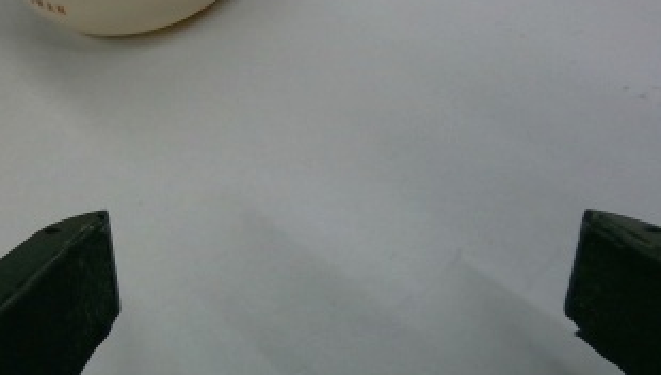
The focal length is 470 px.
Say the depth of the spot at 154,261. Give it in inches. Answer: 5.1 in
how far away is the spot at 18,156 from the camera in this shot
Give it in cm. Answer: 15.1 cm
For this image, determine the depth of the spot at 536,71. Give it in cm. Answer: 15.5 cm
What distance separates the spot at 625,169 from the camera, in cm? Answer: 13.5 cm
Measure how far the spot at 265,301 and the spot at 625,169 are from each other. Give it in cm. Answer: 10.7 cm
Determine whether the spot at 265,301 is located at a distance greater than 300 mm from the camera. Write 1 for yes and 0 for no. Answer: 0
